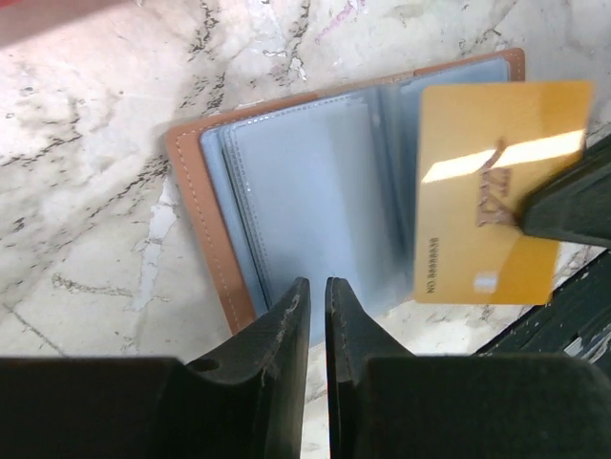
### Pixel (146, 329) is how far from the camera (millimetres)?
160 mm.

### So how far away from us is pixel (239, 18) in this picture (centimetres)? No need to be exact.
14 cm.

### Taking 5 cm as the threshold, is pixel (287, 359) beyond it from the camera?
Yep.

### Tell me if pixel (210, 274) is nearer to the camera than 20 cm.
Yep.

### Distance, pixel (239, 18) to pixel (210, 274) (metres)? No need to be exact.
0.09 m.

